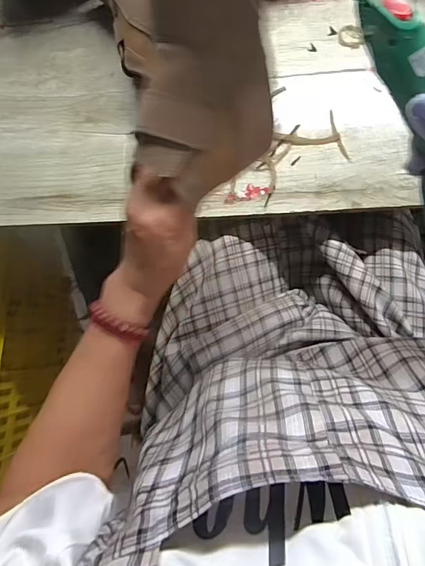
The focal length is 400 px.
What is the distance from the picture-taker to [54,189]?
1.870 ft

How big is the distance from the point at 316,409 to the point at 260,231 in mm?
323

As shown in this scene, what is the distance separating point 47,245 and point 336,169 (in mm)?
648

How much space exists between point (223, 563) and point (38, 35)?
0.726 metres

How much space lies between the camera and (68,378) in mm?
395

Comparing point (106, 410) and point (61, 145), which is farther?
point (61, 145)

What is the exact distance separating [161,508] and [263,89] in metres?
0.281

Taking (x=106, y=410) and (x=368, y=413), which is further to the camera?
(x=106, y=410)

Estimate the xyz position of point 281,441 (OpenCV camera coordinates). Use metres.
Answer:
(0.043, 0.084, 0.255)

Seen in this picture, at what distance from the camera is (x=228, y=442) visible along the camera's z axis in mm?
264

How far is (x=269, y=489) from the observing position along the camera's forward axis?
26.0cm

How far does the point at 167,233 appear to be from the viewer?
34.9 centimetres

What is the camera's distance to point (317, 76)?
532mm

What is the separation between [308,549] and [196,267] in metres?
0.376

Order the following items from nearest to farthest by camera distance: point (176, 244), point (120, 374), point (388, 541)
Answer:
point (388, 541), point (176, 244), point (120, 374)

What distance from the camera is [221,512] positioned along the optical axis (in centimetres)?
25.7

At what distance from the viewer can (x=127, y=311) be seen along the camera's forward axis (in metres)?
0.384

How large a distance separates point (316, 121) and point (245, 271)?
0.233 metres

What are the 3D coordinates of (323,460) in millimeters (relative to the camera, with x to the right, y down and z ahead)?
(61, 87, 232)

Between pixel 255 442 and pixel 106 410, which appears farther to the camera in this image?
pixel 106 410

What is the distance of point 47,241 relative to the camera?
2.995 ft

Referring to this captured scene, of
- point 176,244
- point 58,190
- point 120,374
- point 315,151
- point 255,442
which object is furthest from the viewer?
point 58,190

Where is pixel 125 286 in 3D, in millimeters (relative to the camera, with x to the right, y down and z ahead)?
(-73, -5, 386)
